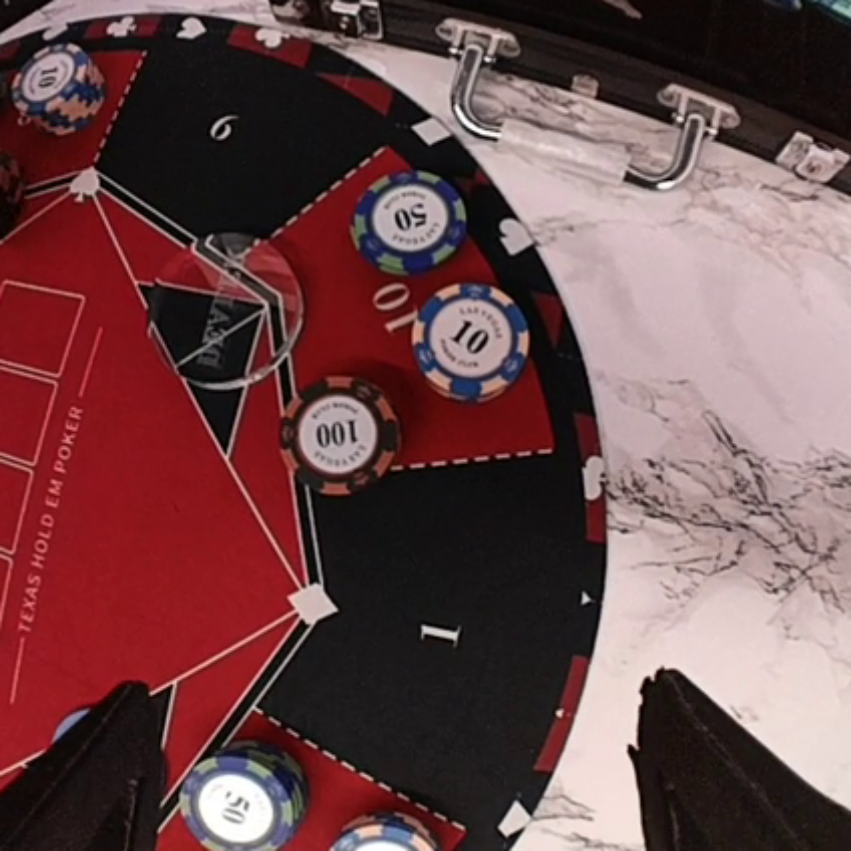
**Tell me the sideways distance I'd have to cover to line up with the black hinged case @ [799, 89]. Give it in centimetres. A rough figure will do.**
18 right

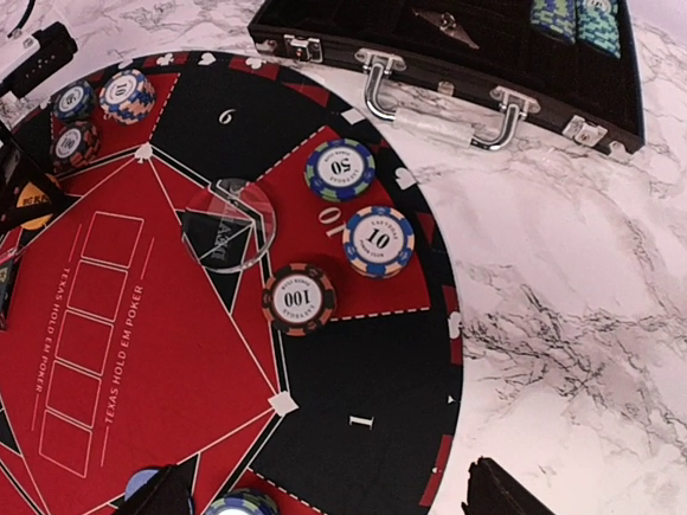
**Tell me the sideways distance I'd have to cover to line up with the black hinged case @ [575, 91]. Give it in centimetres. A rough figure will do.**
18 right

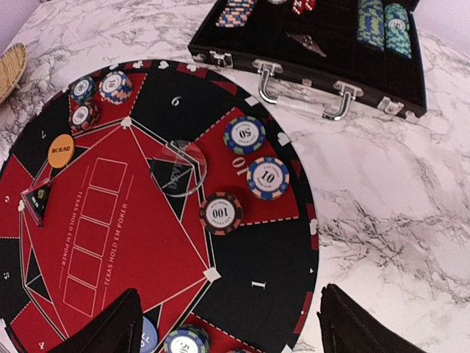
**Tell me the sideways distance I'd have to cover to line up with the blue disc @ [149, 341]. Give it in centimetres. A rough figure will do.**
8 left

